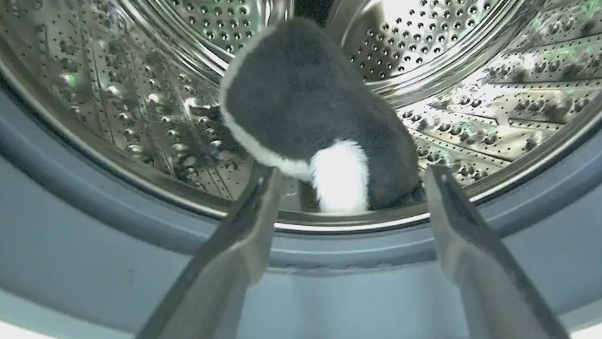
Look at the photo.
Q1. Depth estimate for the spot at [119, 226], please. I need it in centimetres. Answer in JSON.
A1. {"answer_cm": 21.6}

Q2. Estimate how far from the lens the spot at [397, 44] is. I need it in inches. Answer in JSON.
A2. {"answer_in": 18.0}

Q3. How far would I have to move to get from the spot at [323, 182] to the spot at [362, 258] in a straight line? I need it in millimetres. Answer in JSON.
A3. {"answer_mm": 99}

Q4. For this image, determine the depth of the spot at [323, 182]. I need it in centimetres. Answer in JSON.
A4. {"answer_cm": 31.2}

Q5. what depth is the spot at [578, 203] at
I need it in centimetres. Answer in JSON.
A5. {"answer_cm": 14.8}

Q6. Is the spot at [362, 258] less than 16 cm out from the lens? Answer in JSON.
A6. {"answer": false}

